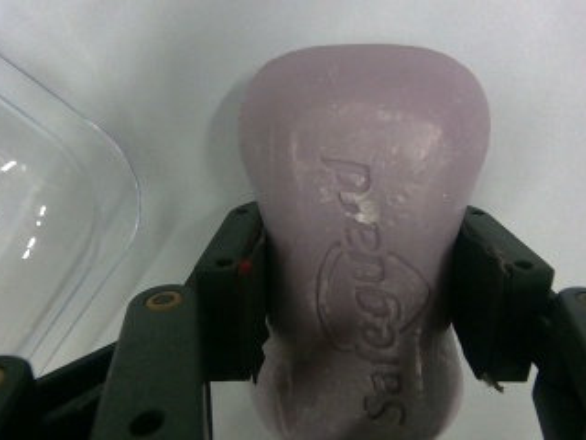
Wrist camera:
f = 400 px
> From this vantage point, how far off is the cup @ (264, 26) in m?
No cup in this image
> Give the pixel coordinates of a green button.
Green button not visible
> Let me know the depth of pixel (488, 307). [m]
0.071
